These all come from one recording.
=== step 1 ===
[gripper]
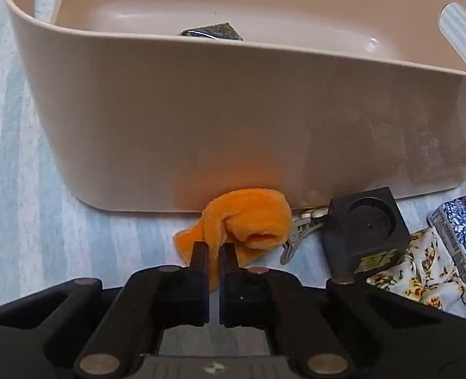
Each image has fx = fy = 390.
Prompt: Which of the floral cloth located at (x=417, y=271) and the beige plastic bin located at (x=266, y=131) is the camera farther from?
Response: floral cloth

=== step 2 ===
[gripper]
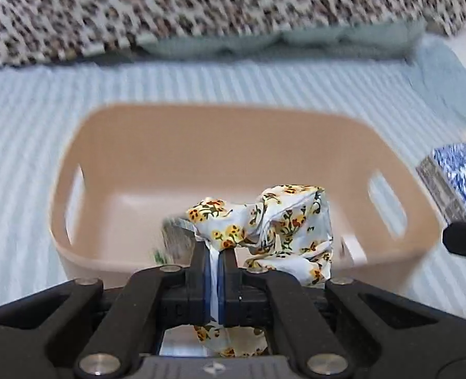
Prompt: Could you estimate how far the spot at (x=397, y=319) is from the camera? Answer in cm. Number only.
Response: 8.1

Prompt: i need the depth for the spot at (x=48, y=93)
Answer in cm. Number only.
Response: 57.9

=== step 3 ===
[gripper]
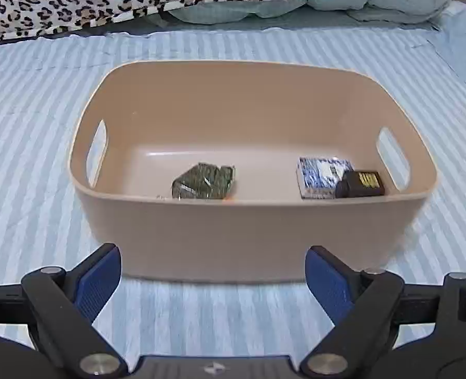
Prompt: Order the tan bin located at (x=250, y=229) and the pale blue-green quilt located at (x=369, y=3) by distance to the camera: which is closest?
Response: tan bin

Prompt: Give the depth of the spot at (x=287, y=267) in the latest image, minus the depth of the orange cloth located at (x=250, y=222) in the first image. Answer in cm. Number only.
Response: 16.5

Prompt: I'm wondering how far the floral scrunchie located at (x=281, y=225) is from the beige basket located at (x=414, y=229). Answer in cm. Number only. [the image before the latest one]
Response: 21.8

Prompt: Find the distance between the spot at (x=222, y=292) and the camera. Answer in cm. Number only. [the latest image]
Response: 33.5

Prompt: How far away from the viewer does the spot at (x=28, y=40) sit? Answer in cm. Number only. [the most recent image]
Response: 65.9

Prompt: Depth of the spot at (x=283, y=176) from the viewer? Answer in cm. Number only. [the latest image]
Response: 44.5

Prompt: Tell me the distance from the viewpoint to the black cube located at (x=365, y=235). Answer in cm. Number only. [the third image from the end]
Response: 17.4

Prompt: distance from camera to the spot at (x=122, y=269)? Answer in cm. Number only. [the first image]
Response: 17.8

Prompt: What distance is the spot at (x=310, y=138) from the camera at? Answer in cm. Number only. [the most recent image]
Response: 46.1

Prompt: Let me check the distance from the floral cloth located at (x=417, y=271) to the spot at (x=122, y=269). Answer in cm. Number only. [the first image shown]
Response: 14.6

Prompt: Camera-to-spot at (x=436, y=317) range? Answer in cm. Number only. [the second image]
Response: 7.4

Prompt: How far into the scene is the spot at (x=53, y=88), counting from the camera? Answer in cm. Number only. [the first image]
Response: 11.0

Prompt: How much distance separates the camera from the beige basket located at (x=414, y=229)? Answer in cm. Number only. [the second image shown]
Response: 31.6

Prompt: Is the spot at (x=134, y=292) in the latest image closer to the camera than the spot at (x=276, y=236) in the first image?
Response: no

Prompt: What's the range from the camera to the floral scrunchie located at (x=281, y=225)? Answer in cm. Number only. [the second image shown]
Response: 15.2

